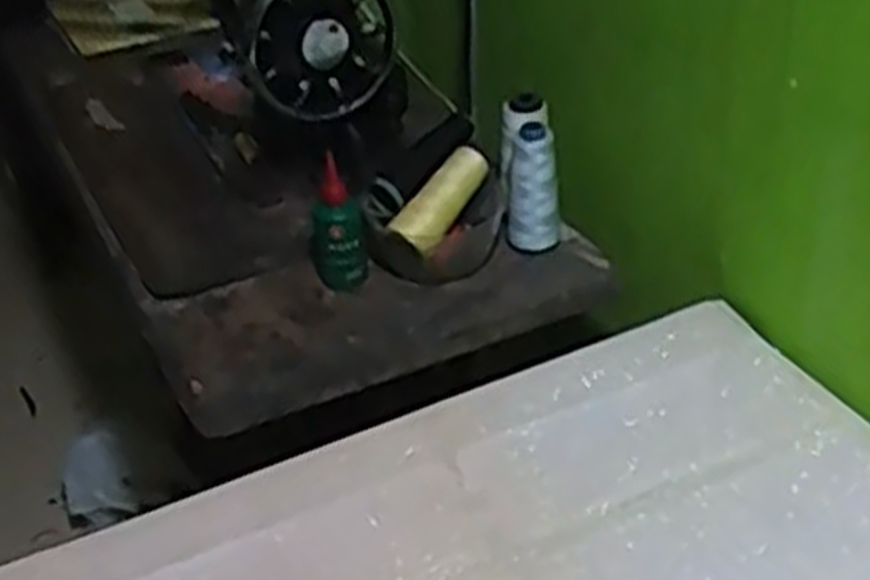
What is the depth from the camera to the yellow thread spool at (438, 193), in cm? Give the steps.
Opposite edges: (483, 155), (405, 240)
Real span across the view ≈ 10.1 cm
Apparent span = √((483 − 405)² + (240 − 155)²) = 115 px
Focal length ≈ 1160 px
Depth = focal length × real span / apparent span = 1160 × 10.1 / 115 = 101.9 cm
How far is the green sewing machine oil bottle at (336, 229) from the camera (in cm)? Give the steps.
Opposite edges: (326, 152), (350, 291)
Real span across the view ≈ 12.1 cm
Apparent span = √((350 − 326)² + (291 − 152)²) = 141 px
Depth = focal length × real span / apparent span = 1160 × 12.1 / 141 = 99.5 cm
